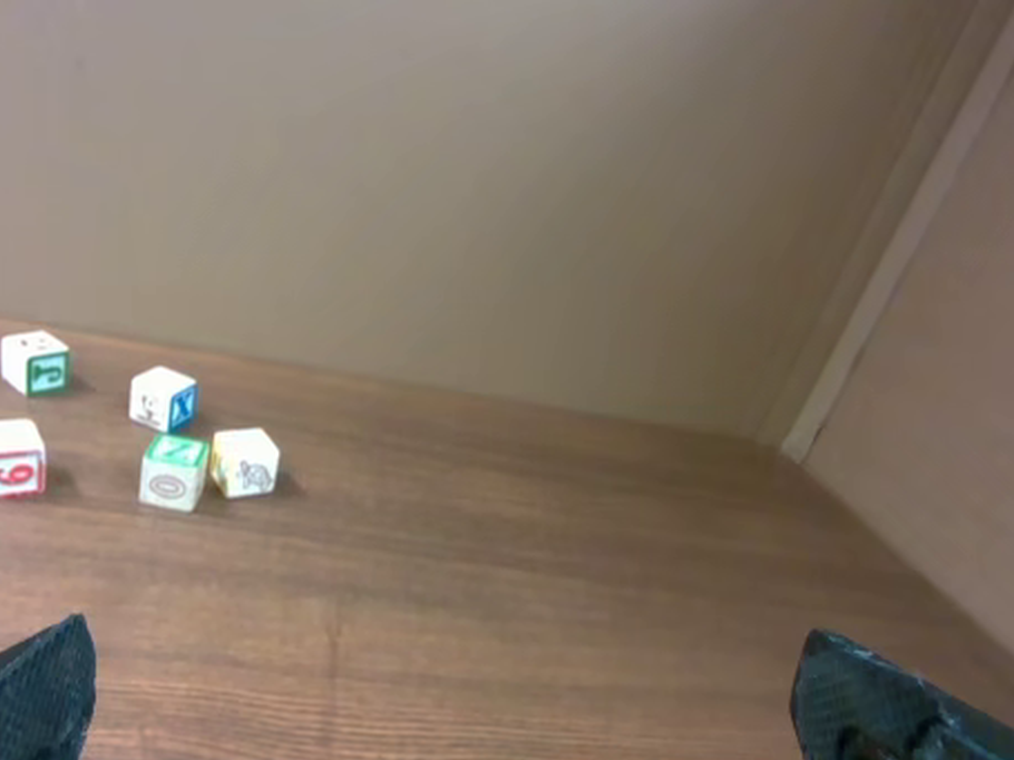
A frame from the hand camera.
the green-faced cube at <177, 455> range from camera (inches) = 16
